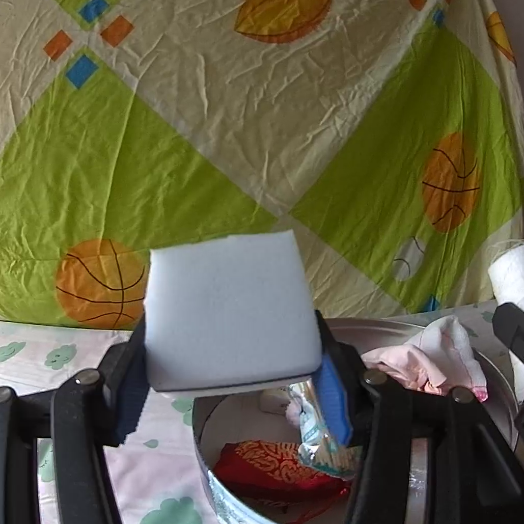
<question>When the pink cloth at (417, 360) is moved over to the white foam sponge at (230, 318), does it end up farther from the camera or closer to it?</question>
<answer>closer</answer>
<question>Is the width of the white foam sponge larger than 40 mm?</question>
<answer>yes</answer>
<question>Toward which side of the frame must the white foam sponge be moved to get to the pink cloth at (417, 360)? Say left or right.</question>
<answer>right</answer>
